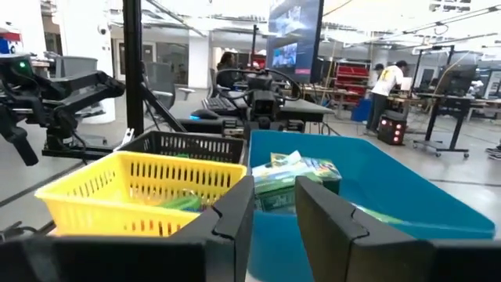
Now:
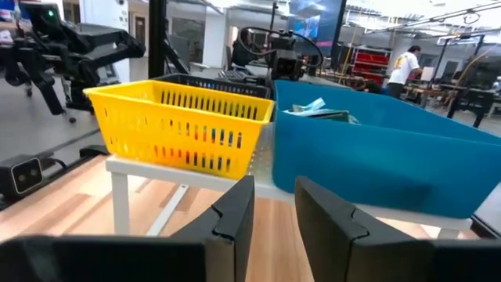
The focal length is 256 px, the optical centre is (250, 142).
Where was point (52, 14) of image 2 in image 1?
[24, 65]
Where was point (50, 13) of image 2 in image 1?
[21, 65]
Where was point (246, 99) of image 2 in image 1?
[218, 166]
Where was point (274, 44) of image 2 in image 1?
[251, 83]
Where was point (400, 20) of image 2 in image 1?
[376, 34]
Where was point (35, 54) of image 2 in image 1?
[5, 109]
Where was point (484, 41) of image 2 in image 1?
[455, 49]
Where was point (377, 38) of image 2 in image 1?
[356, 51]
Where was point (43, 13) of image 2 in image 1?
[14, 66]
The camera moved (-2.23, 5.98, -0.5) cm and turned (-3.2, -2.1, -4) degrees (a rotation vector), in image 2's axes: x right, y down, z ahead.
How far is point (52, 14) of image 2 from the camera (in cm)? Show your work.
In image 1: (24, 65)
Lens distortion: small
Without the rotation = (24, 65) rotated by (3.2, 2.1, 4) degrees = (42, 37)
Disparity in y = 37 − 14 = 23 px
Pixels from centre = 37 − 142 = -105 px
Depth = (focal length × move down − pixels from centre × move ahead) ÷ disparity = (256 × 5.98 − (-105) × (-0.5)) ÷ 23 = (1530.88 − 52.5) ÷ 23 = 1478.38 ÷ 23 = 64.3 cm
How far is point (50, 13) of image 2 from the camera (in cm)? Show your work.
In image 1: (21, 65)
Lens distortion: small
Without the rotation = (21, 65) rotated by (3.2, 2.1, 4) degrees = (39, 36)
Disparity in y = 36 − 13 = 23 px
Pixels from centre = 36 − 142 = -106 px
Depth = (focal length × move down − pixels from centre × move ahead) ÷ disparity = (256 × 5.98 − (-106) × (-0.5)) ÷ 23 = (1530.88 − 53) ÷ 23 = 1477.88 ÷ 23 = 64.3 cm
